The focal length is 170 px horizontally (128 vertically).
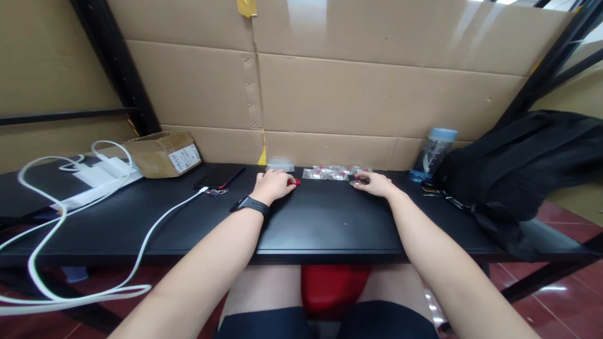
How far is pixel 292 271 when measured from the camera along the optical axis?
0.432 metres

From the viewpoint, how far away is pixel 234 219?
0.330 m

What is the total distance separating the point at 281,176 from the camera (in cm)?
44.6

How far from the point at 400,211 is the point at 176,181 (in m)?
0.635

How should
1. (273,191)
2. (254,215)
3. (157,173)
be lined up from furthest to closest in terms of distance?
(157,173) > (273,191) > (254,215)

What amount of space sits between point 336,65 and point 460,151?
549mm

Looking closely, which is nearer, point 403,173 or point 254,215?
point 254,215

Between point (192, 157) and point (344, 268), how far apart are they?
0.657 meters

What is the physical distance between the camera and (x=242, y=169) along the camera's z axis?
63.0cm

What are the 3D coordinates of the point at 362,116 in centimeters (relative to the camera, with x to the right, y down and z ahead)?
(20.1, -22.9, 52.3)

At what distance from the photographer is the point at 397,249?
1.115 ft

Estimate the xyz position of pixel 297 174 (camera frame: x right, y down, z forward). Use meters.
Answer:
(-0.007, 0.022, 0.588)

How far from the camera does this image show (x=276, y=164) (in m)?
0.631

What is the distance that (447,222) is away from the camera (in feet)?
1.431

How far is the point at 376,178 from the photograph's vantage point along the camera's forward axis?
450mm

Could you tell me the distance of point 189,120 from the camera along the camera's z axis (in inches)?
22.75

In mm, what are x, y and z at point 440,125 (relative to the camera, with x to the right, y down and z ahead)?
(478, -199, 511)

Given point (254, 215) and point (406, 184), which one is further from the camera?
point (406, 184)

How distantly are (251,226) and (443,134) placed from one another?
23.58 inches

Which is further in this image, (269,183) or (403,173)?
(403,173)

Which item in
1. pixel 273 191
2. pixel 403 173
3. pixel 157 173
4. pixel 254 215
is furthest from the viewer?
pixel 403 173

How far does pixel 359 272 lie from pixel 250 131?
0.677 metres

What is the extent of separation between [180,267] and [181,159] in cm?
41.5
